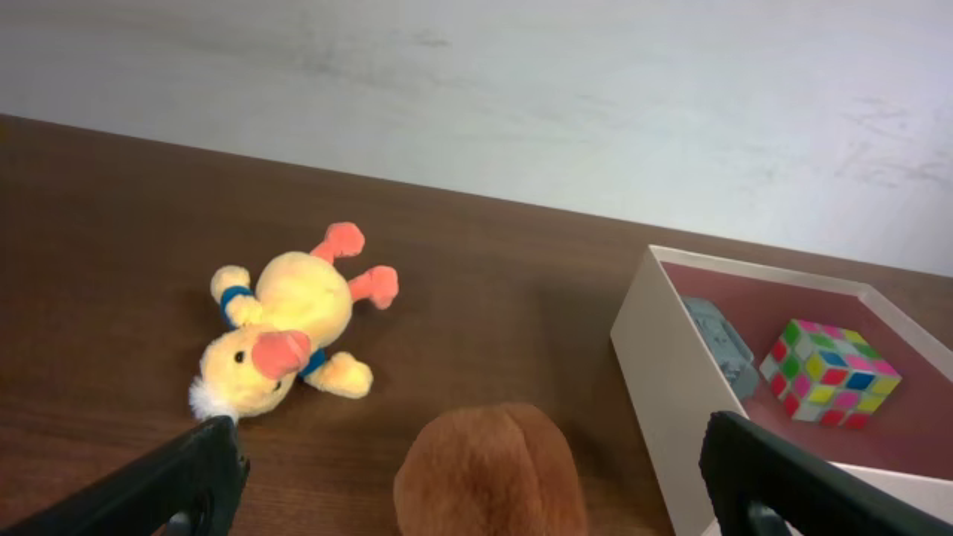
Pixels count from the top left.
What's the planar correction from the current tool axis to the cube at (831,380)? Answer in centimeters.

It's 25.5 centimeters to the right and 15.2 centimeters down.

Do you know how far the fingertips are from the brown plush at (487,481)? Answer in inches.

About 4.1 inches straight-line.

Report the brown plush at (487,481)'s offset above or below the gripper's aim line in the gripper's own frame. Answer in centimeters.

The gripper should go 8.5 centimeters down.

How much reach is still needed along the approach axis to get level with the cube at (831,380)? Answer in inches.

8.1 inches.

